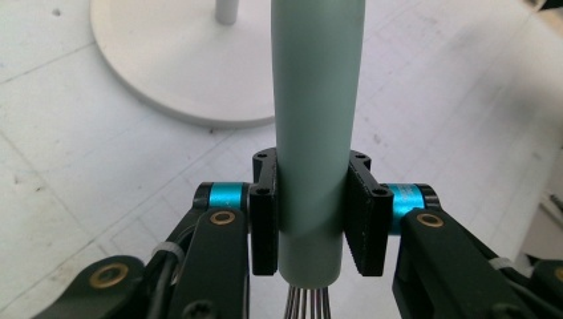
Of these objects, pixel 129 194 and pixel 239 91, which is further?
pixel 239 91

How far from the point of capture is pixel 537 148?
0.32 metres

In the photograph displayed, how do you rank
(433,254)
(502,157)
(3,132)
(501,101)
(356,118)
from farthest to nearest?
(501,101), (502,157), (356,118), (3,132), (433,254)

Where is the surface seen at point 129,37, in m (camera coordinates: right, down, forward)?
(-0.118, -0.094, 0.221)

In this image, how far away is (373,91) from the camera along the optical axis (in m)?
0.28

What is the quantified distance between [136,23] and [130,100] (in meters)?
0.07

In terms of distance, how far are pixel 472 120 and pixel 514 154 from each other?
0.190ft

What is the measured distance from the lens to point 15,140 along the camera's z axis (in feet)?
0.60

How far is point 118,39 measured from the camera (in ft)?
0.72

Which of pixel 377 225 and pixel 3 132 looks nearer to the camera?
pixel 377 225

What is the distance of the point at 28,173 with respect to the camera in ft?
0.59

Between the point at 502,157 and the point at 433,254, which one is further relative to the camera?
the point at 502,157

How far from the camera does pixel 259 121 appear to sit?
9.06 inches

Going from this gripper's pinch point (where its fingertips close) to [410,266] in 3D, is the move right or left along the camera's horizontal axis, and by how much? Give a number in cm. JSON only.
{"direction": "right", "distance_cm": 2.2}

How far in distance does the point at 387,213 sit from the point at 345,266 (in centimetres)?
15.5

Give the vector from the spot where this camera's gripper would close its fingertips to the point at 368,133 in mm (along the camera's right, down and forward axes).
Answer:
(69, -31, 149)

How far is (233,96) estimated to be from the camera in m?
0.23

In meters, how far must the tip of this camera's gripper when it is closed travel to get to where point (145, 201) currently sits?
0.13

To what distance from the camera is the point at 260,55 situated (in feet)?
0.82

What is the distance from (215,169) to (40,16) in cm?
17.9

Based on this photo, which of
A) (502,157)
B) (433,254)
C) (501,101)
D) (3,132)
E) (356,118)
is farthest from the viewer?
(501,101)

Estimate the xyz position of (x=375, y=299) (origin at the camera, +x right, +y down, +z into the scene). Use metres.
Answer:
(0.068, 0.102, 0.209)

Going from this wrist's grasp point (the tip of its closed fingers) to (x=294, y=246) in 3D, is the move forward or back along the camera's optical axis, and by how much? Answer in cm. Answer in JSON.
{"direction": "back", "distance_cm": 1.8}

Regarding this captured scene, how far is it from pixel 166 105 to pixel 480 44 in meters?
0.38

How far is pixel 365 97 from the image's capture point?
0.28 metres

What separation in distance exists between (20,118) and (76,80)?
43mm

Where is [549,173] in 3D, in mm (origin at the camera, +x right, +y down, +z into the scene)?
(288, 15, 308)
